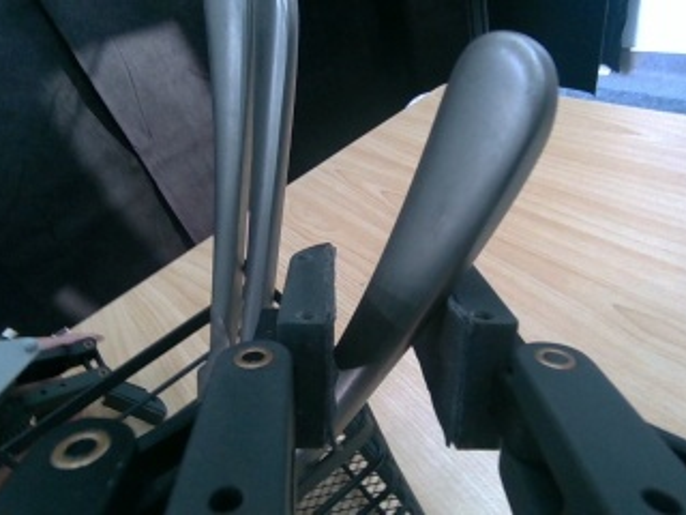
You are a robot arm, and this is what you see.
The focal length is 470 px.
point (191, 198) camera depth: 47.1 in
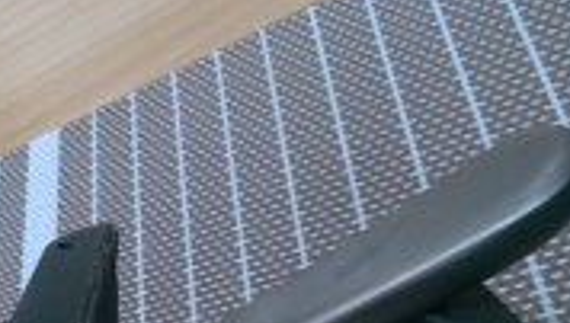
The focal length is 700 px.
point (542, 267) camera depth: 4.6 in
